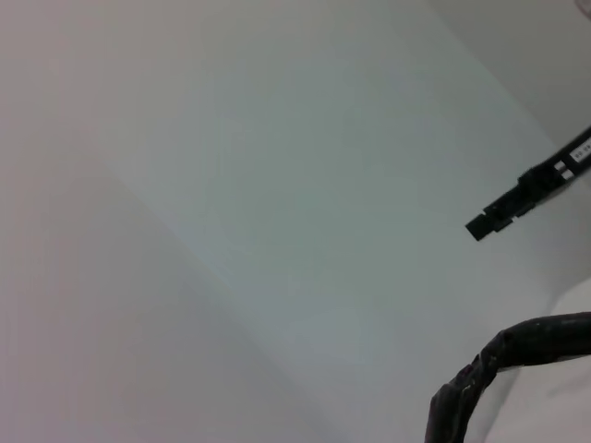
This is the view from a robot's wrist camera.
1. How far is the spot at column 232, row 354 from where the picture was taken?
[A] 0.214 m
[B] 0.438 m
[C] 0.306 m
B
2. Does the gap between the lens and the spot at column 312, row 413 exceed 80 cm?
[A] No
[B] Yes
A
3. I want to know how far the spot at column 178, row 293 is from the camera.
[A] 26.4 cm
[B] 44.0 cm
B
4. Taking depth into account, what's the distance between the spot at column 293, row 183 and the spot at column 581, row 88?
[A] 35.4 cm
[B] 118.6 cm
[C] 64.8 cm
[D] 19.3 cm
A
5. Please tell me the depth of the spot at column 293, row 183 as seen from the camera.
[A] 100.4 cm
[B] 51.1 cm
B
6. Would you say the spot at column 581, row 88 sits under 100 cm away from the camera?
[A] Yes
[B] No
A
